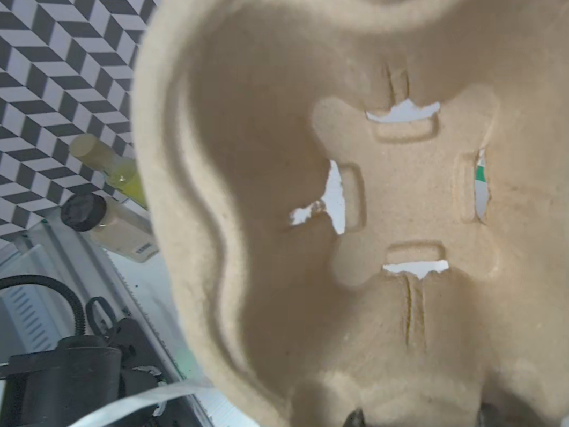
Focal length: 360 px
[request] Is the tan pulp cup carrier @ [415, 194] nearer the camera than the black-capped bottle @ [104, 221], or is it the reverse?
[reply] the tan pulp cup carrier
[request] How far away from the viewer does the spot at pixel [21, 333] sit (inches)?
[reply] 21 inches
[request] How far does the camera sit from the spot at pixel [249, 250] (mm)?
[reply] 81 millimetres
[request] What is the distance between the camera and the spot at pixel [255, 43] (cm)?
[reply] 7 centimetres
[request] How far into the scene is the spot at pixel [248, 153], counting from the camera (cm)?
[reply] 8 centimetres
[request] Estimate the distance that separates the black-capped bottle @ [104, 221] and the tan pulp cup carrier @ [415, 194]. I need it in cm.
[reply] 46 centimetres
